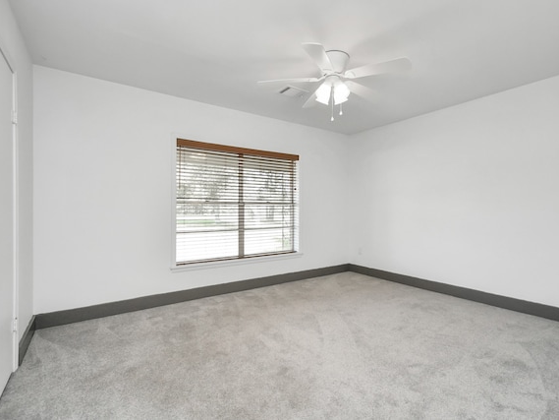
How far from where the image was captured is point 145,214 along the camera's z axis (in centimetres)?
357

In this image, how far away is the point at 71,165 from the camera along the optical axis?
10.3 feet

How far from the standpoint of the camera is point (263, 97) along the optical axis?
373cm

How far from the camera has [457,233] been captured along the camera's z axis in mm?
3898

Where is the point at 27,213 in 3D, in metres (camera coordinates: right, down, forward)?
(-2.26, 0.04, 2.73)

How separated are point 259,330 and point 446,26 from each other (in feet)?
10.2

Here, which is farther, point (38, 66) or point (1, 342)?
point (38, 66)

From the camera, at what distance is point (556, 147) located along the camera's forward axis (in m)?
3.01

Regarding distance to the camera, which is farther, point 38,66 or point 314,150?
point 314,150

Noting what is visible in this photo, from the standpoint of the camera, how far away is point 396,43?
2.44m

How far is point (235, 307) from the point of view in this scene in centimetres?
355

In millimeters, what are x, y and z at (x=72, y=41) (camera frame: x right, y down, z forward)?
(-1778, -1447, 2591)

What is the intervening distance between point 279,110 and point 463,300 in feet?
11.8

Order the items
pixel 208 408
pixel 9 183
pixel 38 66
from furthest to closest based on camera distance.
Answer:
pixel 38 66, pixel 9 183, pixel 208 408

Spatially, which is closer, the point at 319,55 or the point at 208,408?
the point at 208,408

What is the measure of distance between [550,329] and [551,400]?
1448 mm

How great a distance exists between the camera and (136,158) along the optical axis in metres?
3.50

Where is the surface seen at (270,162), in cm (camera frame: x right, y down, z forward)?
(-13, -75, 461)

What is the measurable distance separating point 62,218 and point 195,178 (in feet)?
4.90

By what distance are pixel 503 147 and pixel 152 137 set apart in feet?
14.1

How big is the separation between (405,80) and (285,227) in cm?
275

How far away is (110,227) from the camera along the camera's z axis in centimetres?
335

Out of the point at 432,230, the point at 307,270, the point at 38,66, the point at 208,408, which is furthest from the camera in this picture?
the point at 307,270
